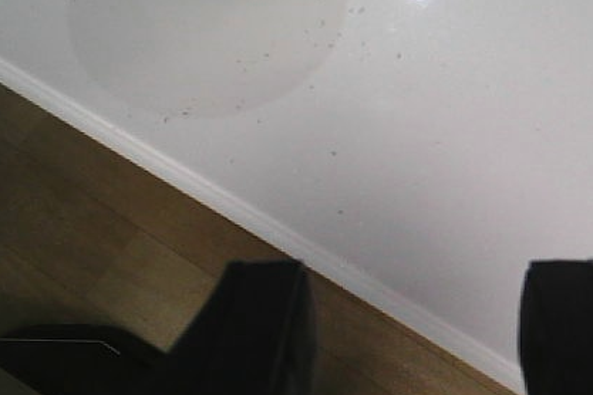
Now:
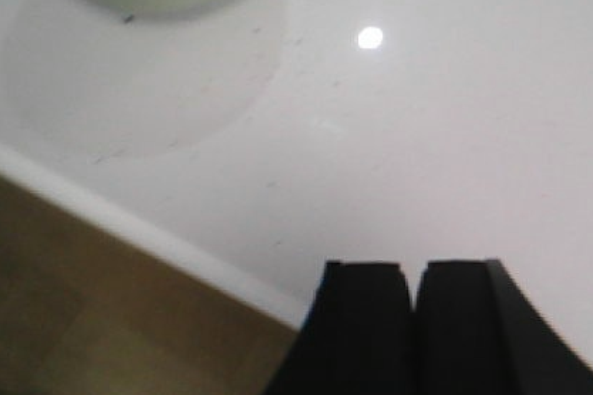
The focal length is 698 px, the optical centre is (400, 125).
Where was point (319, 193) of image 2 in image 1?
[375, 167]
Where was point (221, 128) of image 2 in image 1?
[281, 96]
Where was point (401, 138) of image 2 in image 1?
[459, 114]
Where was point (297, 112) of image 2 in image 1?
[356, 83]
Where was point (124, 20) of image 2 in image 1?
out of view
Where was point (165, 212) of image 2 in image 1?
[227, 178]
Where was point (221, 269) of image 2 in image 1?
[279, 237]
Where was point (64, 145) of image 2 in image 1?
[131, 107]
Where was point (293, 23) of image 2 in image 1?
out of view
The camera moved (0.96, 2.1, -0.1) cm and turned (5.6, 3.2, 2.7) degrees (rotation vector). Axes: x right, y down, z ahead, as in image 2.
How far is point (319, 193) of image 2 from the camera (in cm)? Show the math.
Same point in image 1: (375, 167)
Lens distortion: small
Without the rotation = (375, 167) rotated by (-5.6, -3.2, -2.7) degrees = (339, 238)
Parallax in y = 238 − 193 = 45 px
Pixels from centre = 238 − 125 = 113 px
Depth = (focal length × move down − pixels from centre × move ahead) ÷ parallax = (698 × 2.1 − 113 × (-0.1)) ÷ 45 = (1465.8 − (-11.3)) ÷ 45 = 1477.1 ÷ 45 = 32.8 cm
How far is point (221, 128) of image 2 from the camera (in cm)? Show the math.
Same point in image 1: (281, 96)
Lens distortion: small
Without the rotation = (281, 96) rotated by (-5.6, -3.2, -2.7) degrees = (241, 171)
Parallax in y = 171 − 128 = 43 px
Pixels from centre = 171 − 125 = 46 px
Depth = (focal length × move down − pixels from centre × move ahead) ÷ parallax = (698 × 2.1 − 46 × (-0.1)) ÷ 43 = (1465.8 − (-4.6)) ÷ 43 = 1470.4 ÷ 43 = 34.2 cm
